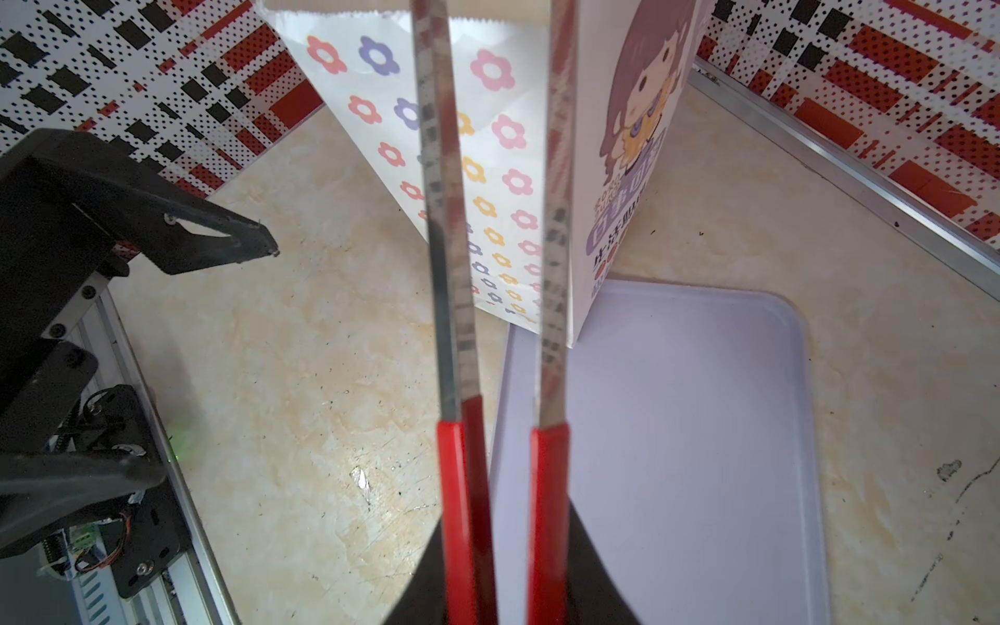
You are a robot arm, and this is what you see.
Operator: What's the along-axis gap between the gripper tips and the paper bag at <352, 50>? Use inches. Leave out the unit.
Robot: 3.4
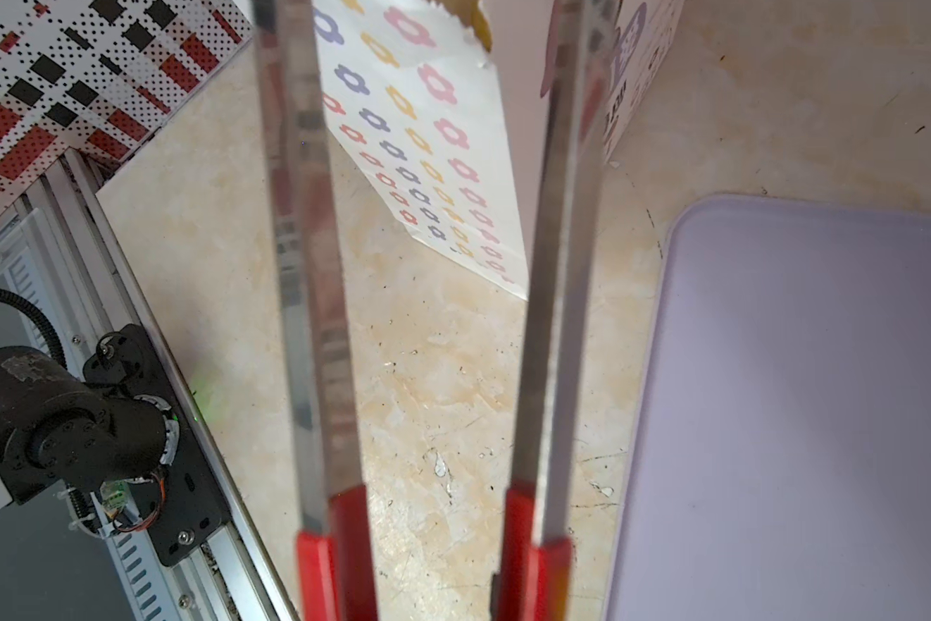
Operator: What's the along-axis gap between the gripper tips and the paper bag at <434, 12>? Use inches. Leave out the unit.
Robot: 2.7
